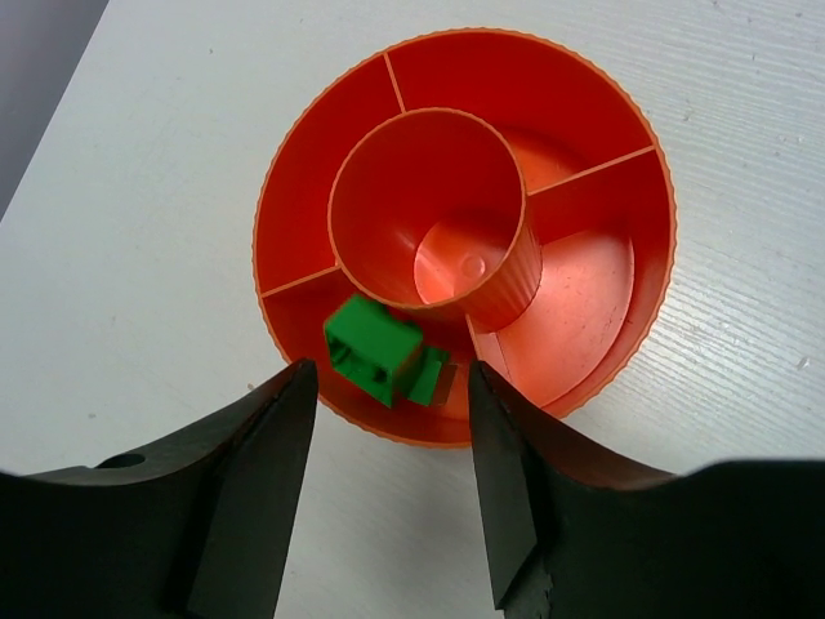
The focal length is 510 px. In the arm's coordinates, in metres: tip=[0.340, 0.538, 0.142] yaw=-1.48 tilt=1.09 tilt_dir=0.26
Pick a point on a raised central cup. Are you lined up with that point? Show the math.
Raised central cup: pixel (503, 271)
Spot straight below the gripper: (435, 381)
Error right in the picture ≈ 0.033 m
Error up in the picture ≈ 0.030 m
Picture right, in the arm's axes = (cos(yaw), sin(yaw)) = (cos(-1.48), sin(-1.48)) = (0.091, -0.996)
Picture up, in the arm's axes = (-sin(yaw), cos(yaw)) = (0.996, 0.091)
Move = error right · picture right + error up · picture up = 0.033 · (0.091, -0.996) + 0.030 · (0.996, 0.091) = (0.033, -0.030) m
Target = tip + move = (0.340, 0.538) + (0.033, -0.030) = (0.373, 0.508) m
Distance to move = √(0.033² + (-0.030)²) = 0.045 m
Lined up (within 0.02 m)? 0.045 ≥ 0.02, so no
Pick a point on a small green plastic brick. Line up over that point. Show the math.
Small green plastic brick: pixel (371, 346)
Spot straight below the gripper: (435, 381)
Error right in the picture ≈ -0.015 m
Error up in the picture ≈ 0.010 m
Picture right, in the arm's axes = (cos(yaw), sin(yaw)) = (cos(-1.48), sin(-1.48)) = (0.091, -0.996)
Picture up, in the arm's axes = (-sin(yaw), cos(yaw)) = (0.996, 0.091)
Move = error right · picture right + error up · picture up = -0.015 · (0.091, -0.996) + 0.010 · (0.996, 0.091) = (0.009, 0.016) m
Target = tip + move = (0.340, 0.538) + (0.009, 0.016) = (0.349, 0.554) m
Distance to move = √(0.009² + 0.016²) = 0.018 m
Already lined up (within 0.02 m)? 0.018 < 0.02, so yes
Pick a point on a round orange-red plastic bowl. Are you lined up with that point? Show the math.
Round orange-red plastic bowl: pixel (569, 324)
Spot straight below the gripper: (435, 381)
Error right in the picture ≈ 0.051 m
Error up in the picture ≈ 0.028 m
Picture right, in the arm's axes = (cos(yaw), sin(yaw)) = (cos(-1.48), sin(-1.48)) = (0.091, -0.996)
Picture up, in the arm's axes = (-sin(yaw), cos(yaw)) = (0.996, 0.091)
Move = error right · picture right + error up · picture up = 0.051 · (0.091, -0.996) + 0.028 · (0.996, 0.091) = (0.033, -0.048) m
Target = tip + move = (0.340, 0.538) + (0.033, -0.048) = (0.373, 0.490) m
Distance to move = √(0.033² + (-0.048)²) = 0.058 m
Lined up (within 0.02 m)? 0.058 ≥ 0.02, so no
